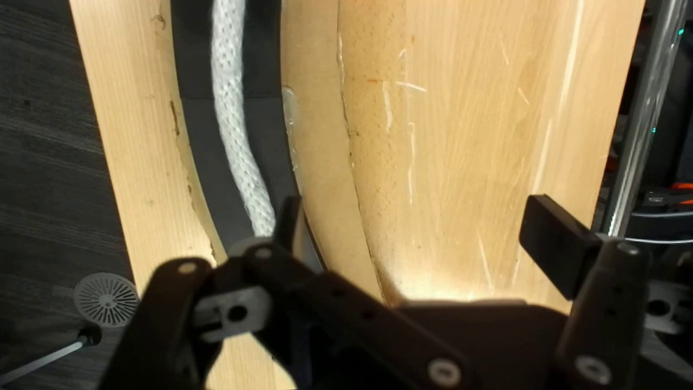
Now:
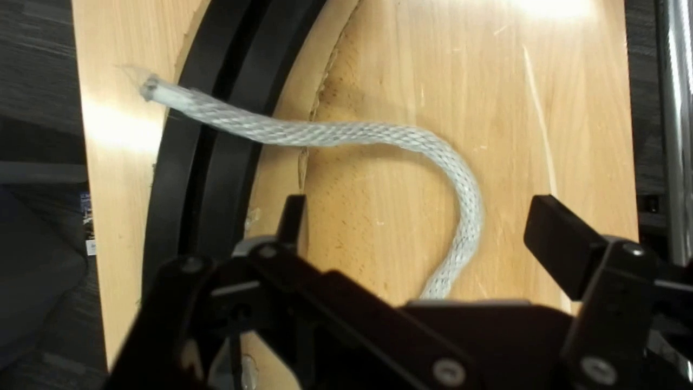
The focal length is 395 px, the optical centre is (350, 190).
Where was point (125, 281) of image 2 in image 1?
[113, 26]
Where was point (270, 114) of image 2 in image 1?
out of view
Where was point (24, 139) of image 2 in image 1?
out of view
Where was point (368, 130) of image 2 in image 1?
out of view
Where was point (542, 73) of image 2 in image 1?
out of view
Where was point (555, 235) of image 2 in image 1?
on the gripper
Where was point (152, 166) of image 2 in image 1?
out of view
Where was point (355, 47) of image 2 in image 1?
out of view
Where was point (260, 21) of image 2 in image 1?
out of view
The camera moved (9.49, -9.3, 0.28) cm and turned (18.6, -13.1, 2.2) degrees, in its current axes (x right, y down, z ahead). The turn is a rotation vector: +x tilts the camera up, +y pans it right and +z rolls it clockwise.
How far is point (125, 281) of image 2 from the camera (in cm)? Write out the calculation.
In image 1: (113, 26)
Lens distortion: small
With the camera's turn undone = (113, 26) rotated by (-18.6, 13.1, -2.2) degrees = (231, 178)
Disparity in x = 231 − 125 = 106 px
Pixels from centre = 231 − 350 = -119 px
Depth = (focal length × move right − pixels from centre × move ahead) / disparity = (395 × 9.49 − (-119) × 0.28) / 106 = (3748.55 − (-33.32)) / 106 = 3781.87 / 106 = 35.7 cm
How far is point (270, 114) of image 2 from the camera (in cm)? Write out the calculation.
In image 1: out of view, so can't triangulate
Depth by eye ≈ 27.2 cm
